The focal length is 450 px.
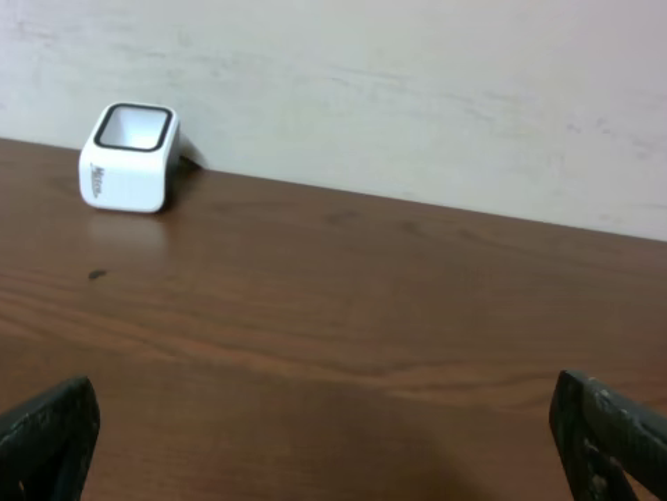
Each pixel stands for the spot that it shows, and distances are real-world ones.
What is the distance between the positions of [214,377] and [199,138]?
0.375 metres

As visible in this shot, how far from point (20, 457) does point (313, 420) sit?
234mm

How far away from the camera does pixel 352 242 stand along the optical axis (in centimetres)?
49.1

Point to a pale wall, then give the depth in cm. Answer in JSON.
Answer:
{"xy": [431, 82], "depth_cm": 53.1}

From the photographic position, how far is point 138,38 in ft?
1.729

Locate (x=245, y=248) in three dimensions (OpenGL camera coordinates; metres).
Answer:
(-0.089, 0.002, -0.452)

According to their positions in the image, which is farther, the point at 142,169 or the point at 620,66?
the point at 620,66

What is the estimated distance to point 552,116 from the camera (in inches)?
21.29

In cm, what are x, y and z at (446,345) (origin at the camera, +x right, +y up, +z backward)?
(9.1, -7.7, -37.0)

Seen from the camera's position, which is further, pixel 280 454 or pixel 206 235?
pixel 206 235

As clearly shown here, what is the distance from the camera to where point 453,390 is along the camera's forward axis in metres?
0.330

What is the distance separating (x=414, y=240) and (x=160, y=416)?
33.6cm

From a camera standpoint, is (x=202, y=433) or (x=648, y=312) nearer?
(x=202, y=433)

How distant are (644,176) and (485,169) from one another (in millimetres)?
193

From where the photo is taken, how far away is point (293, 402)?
0.977 ft

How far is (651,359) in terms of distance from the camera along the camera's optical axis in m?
0.395

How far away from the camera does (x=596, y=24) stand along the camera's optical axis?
49.2cm

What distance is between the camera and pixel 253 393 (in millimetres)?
299
